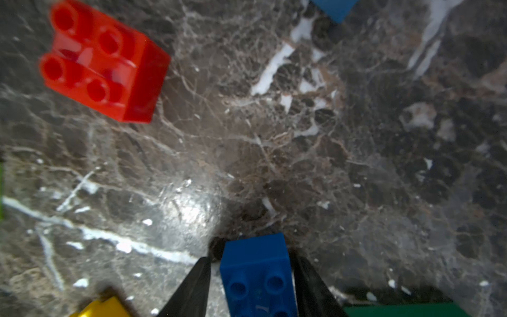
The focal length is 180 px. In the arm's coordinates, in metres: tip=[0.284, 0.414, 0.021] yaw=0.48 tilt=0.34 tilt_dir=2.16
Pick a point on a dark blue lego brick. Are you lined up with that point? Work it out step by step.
Dark blue lego brick: at (256, 274)
Spot straight below the gripper: (251, 264)
Offset right in the image ≈ 0.002 m
Offset up in the image ≈ 0.007 m (measured in the arm's xy plane; from this camera angle, the point appears below the landing spot)
Image right, in the arm's axes = (cos(yaw), sin(yaw)) = (cos(0.48), sin(0.48)) = (0.887, 0.462)
Image up, in the arm's axes = (-sin(yaw), cos(yaw)) = (-0.462, 0.887)
Move = offset right · image right + offset up · image up = 0.002 · (0.887, 0.462) + 0.007 · (-0.462, 0.887) = (-0.001, 0.007) m
Goal = tip + move = (0.284, 0.414) + (-0.001, 0.007) = (0.283, 0.421) m
Distance to move = √((-0.001)² + 0.007²) = 0.007 m
Lined up (within 0.02 m)? 0.007 < 0.02, so yes
